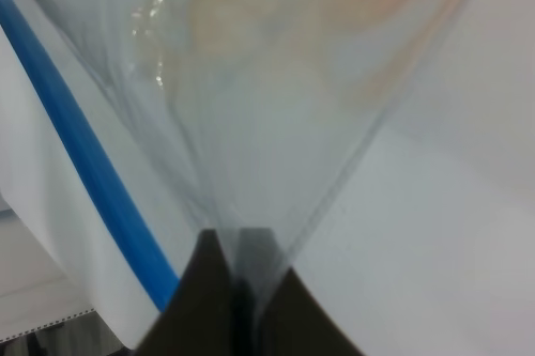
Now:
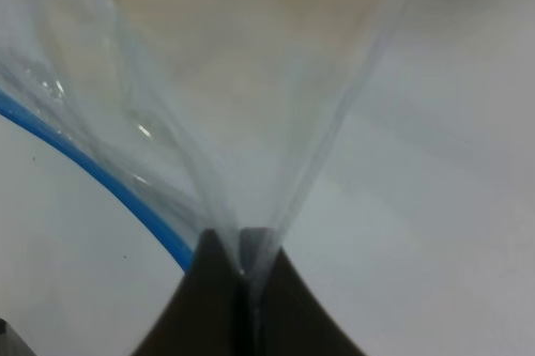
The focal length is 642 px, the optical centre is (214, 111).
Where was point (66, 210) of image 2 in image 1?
hidden
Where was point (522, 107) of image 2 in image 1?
out of view
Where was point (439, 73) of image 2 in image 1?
out of view
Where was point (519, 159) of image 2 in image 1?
out of view
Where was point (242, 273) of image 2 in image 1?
on the gripper
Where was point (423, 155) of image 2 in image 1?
out of view
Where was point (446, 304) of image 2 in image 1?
out of view
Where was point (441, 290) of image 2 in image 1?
out of view
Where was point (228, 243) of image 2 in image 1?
on the gripper
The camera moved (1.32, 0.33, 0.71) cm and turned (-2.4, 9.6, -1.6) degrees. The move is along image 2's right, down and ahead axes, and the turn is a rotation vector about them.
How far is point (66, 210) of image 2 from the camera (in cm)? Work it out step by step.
Match in image 1: hidden, so can't triangulate
Depth ≈ 35.2 cm
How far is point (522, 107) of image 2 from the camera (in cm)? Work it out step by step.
Match in image 1: out of view, so can't triangulate
Depth ≈ 15.8 cm
